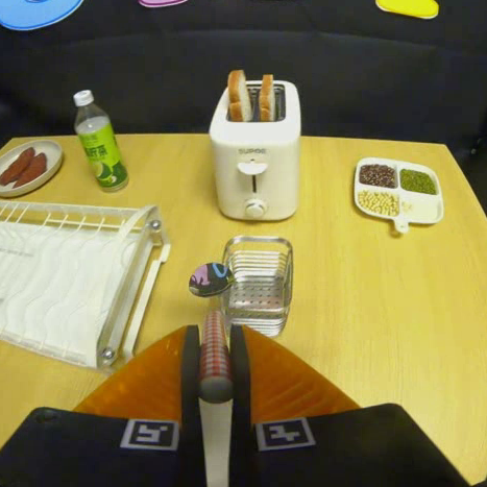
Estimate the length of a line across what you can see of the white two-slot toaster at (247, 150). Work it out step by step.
Physical size ≈ 11.1 cm
Edge pixels: (213, 150), (299, 150)
Apparent size = 299 − 213 = 86 px
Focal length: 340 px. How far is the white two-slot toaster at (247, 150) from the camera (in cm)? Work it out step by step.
Depth = focal length × physical size / apparent size = 340 × 11.1 / 86 = 43.9 cm
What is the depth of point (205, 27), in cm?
62.6
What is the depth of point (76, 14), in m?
0.60
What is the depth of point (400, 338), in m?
0.32
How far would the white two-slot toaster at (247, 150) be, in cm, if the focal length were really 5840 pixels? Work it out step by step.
Depth = focal length × physical size / apparent size = 5840 × 11.1 / 86 = 753.8 cm
